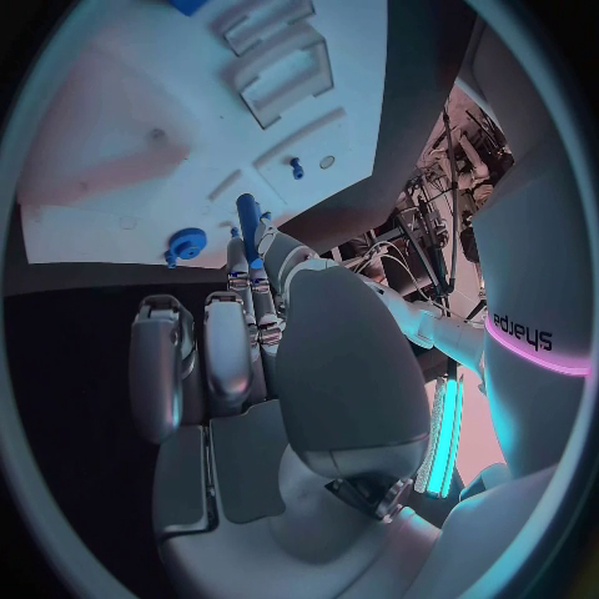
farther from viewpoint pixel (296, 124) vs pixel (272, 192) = pixel (272, 192)
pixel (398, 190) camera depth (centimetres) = 36.9
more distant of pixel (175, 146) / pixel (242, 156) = pixel (242, 156)
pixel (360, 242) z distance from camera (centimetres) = 164.2
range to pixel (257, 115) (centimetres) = 9.8
